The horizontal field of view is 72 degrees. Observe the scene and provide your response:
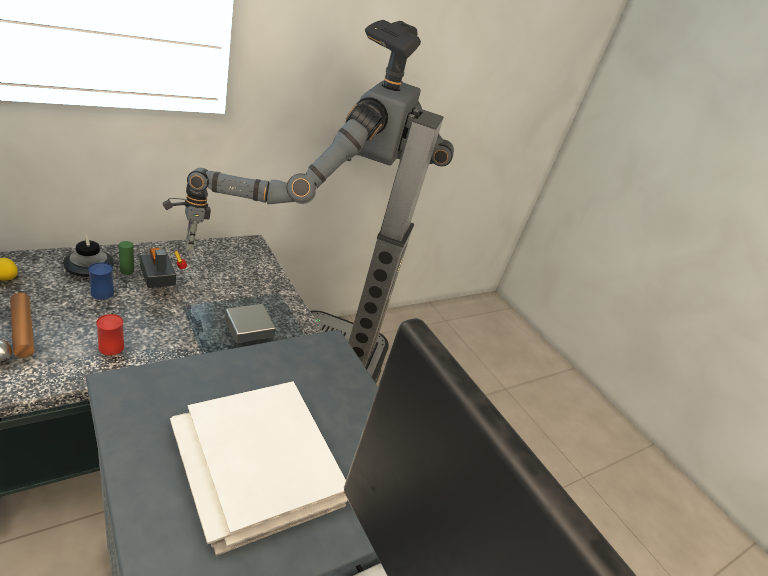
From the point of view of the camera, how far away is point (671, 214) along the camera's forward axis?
266.5 centimetres

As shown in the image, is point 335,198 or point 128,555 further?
point 335,198

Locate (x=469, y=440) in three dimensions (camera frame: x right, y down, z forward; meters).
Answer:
(0.116, 0.207, 0.716)

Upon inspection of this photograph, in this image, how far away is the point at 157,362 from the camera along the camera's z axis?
143.9cm

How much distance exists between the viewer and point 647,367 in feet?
9.418

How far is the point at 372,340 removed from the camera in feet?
7.679

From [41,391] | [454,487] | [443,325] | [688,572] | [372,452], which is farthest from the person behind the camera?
[443,325]

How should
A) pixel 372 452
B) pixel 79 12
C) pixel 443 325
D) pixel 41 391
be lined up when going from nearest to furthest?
pixel 372 452 → pixel 41 391 → pixel 79 12 → pixel 443 325

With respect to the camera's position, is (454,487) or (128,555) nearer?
(454,487)

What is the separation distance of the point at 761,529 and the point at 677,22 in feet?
8.017

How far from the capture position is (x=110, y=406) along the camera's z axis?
4.240 ft

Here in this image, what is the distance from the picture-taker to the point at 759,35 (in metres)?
2.260

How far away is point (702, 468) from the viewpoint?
2683 mm

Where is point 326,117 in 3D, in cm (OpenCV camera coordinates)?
(-24.9, -73.7, 227.8)

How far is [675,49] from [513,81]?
0.773 m

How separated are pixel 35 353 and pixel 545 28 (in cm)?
253.2

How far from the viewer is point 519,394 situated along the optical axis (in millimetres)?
2949

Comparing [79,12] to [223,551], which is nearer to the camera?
[223,551]

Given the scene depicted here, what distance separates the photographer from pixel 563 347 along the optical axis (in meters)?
3.333

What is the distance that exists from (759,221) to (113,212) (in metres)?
2.746

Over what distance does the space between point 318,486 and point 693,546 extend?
209.9 cm

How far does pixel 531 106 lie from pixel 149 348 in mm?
2283

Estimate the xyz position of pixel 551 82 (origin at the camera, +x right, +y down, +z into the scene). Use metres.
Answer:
(0.894, -1.097, 2.812)
